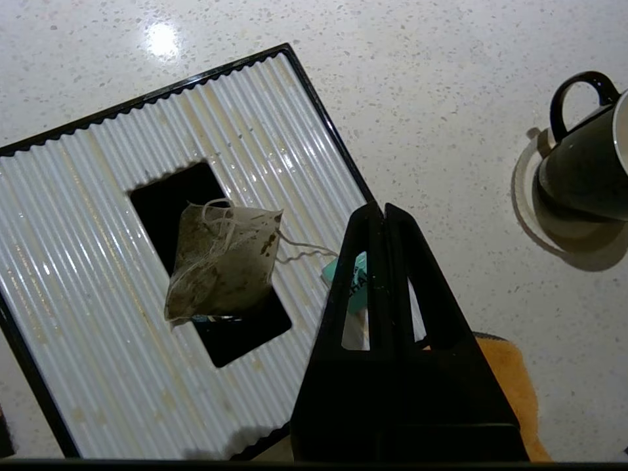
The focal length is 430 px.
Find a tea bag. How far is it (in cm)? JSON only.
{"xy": [223, 261], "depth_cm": 14.0}
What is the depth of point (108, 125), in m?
0.15
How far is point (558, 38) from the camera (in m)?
0.39
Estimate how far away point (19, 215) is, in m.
0.14
